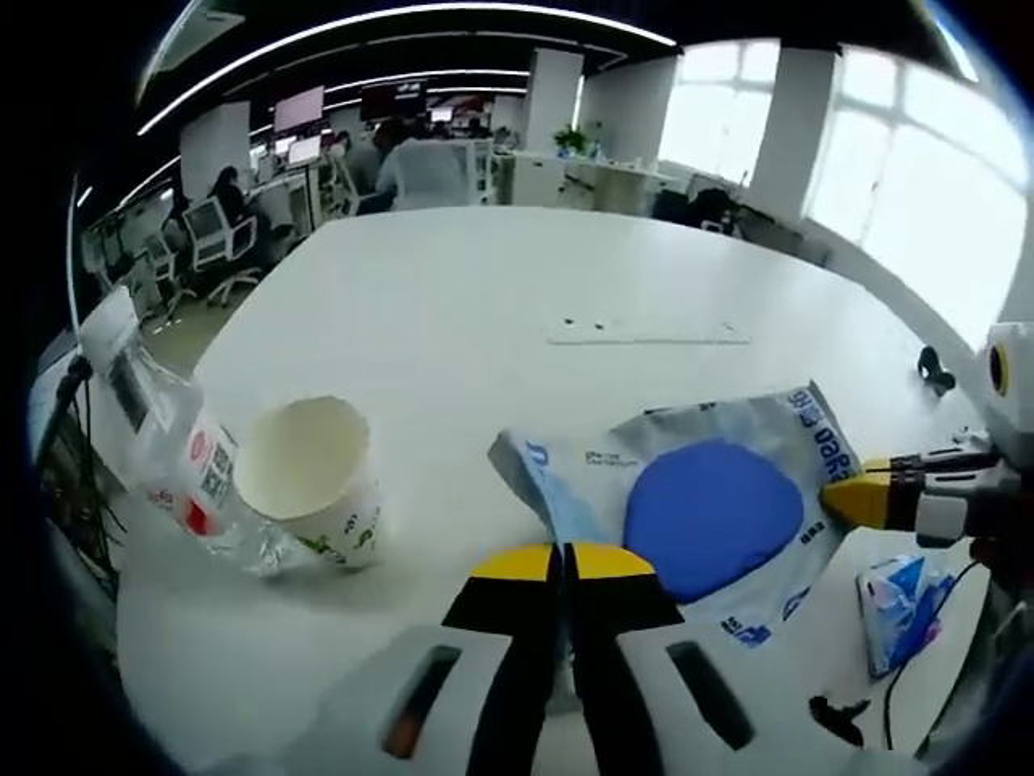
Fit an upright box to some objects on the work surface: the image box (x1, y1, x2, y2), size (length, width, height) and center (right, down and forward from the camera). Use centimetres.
- white paper cup: [234, 396, 381, 567], [7.3, 7.2, 8.0], [-10.5, 5.7, 15.6] cm

